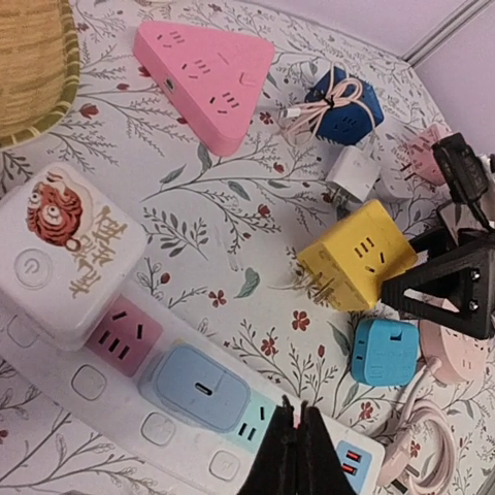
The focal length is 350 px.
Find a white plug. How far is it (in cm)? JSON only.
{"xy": [353, 175], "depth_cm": 32.6}
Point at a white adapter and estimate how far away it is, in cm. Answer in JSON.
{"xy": [57, 250], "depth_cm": 10.7}
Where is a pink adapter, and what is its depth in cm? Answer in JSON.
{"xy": [210, 71], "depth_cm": 26.8}
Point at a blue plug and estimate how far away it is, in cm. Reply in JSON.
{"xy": [385, 351], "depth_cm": 27.1}
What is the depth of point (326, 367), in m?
0.26
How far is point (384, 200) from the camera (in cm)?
39.3
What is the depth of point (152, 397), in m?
0.15
